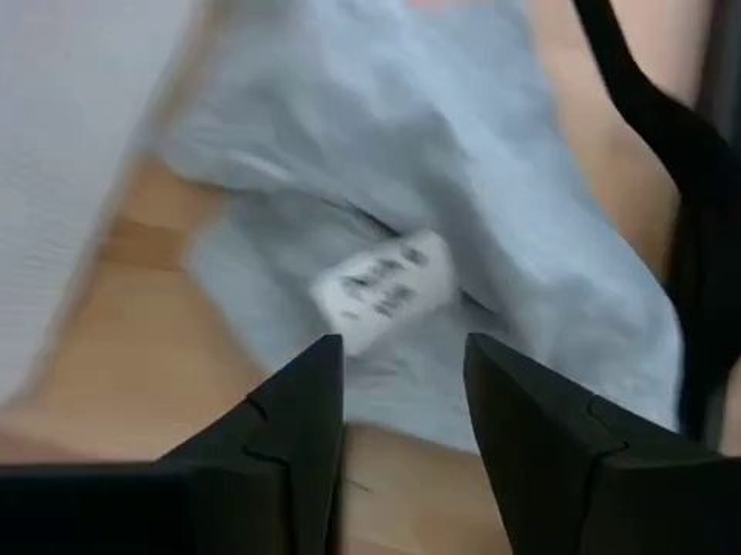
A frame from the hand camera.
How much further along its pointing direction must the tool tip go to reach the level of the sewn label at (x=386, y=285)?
0.074 m

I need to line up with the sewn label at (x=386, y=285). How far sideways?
left: 0.004 m

